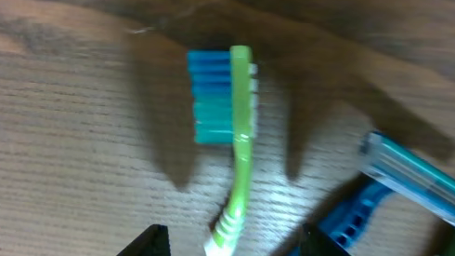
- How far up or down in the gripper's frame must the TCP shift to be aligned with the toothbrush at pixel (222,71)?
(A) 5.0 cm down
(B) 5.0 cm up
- B
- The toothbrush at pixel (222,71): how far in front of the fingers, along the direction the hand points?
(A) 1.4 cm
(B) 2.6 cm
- A
